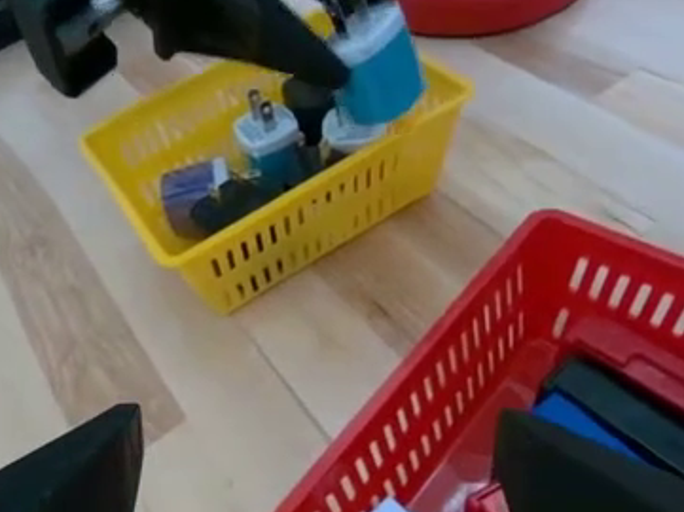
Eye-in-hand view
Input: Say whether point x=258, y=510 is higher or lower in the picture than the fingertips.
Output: lower
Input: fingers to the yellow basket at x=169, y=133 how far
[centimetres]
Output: 25.0 cm
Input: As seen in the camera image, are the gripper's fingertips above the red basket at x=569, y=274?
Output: no
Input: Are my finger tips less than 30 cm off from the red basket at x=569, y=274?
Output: yes
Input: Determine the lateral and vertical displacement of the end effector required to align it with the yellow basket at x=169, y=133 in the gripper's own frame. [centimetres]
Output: 6.0 cm left; 3.8 cm up
